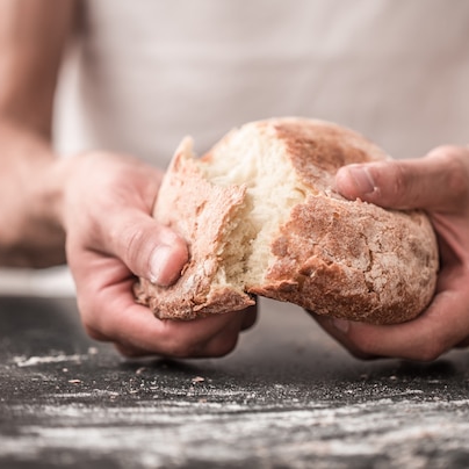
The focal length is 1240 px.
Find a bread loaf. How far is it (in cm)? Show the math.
Position in the image: (288, 229)
Edge pixels: (156, 201), (437, 261)
Size in pixels = √((437 − 156)² + (261 − 201)²) = 287 px
Real size ≈ 14.5 cm
Distance from the camera = focal length × real size / size in pixels = 1240 × 14.5 / 287 = 62.6 cm
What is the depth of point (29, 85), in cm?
86.9
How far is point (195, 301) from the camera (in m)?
0.620
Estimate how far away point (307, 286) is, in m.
0.608
